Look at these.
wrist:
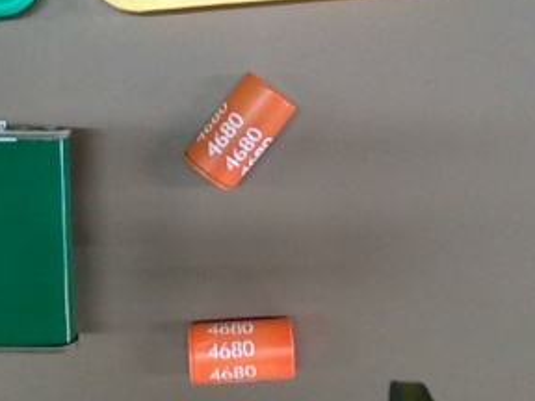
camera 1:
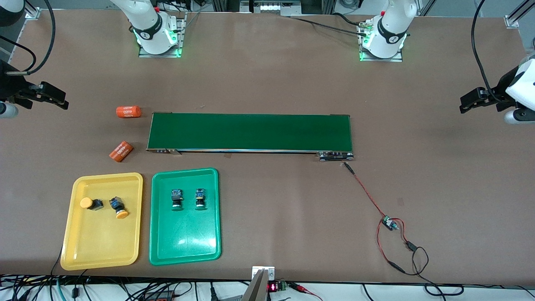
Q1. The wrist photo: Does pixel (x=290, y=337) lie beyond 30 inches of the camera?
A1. no

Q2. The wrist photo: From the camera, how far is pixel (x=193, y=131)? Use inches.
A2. The distance between the lens and pixel (x=193, y=131) is 21.5 inches.

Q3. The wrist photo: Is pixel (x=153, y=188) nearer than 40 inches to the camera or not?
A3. yes

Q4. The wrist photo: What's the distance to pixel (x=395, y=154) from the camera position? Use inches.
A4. The distance between the camera and pixel (x=395, y=154) comes out to 22.0 inches.

